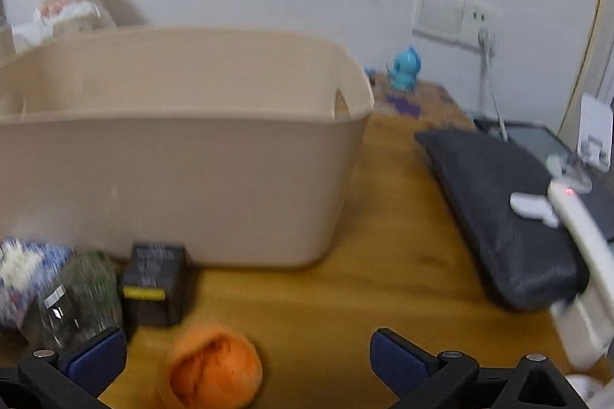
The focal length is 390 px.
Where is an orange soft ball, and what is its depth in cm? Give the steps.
Location: (212, 376)
Edges: (164, 358), (255, 398)
Size in the image = √((255 − 164)² + (398 − 358)²) = 99 px
Physical size ≈ 5.0 cm
Distance = focal length × physical size / size in the image = 390 × 5.0 / 99 = 19.7 cm
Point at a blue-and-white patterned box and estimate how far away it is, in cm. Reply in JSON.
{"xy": [16, 280], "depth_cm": 21.4}
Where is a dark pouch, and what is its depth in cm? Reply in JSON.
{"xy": [503, 211], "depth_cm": 25.4}
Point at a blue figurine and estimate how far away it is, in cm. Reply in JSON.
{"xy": [405, 69], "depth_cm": 53.1}
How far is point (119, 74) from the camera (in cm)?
34.5
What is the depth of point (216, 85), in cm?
35.3
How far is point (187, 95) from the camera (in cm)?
36.0
